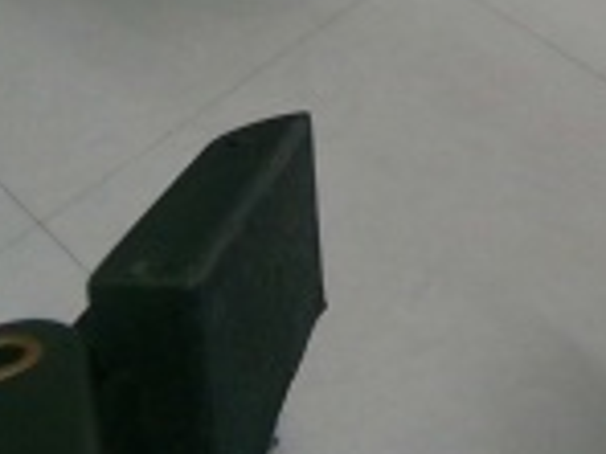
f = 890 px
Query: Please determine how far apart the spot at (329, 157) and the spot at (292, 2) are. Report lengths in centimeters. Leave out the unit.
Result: 4.2
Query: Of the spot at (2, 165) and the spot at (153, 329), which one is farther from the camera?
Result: spot at (2, 165)
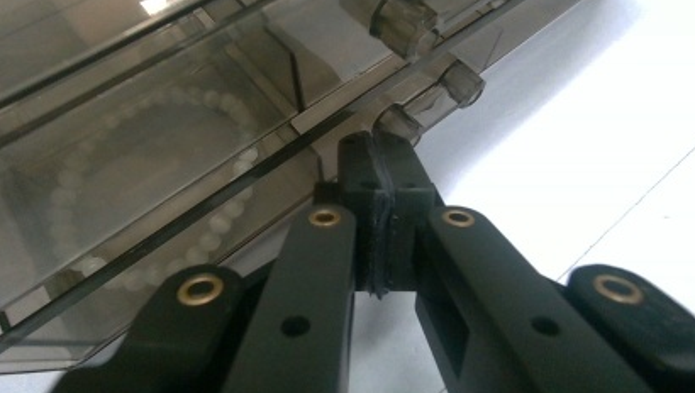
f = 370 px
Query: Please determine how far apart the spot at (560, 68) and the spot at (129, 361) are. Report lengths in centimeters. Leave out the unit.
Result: 15.4
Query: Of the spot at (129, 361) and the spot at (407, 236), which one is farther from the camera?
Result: spot at (407, 236)
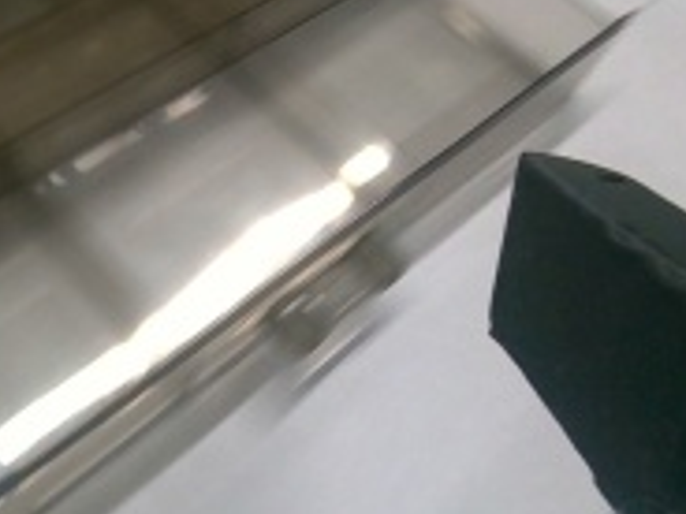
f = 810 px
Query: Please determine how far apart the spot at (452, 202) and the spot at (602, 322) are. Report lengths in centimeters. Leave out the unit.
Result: 12.3
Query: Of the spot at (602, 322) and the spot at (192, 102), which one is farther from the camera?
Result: spot at (192, 102)
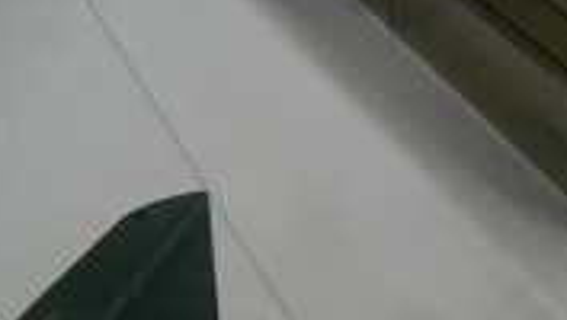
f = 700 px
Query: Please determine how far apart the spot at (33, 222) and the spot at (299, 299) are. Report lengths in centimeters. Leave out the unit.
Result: 6.4
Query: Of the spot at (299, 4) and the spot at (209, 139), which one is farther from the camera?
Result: spot at (299, 4)
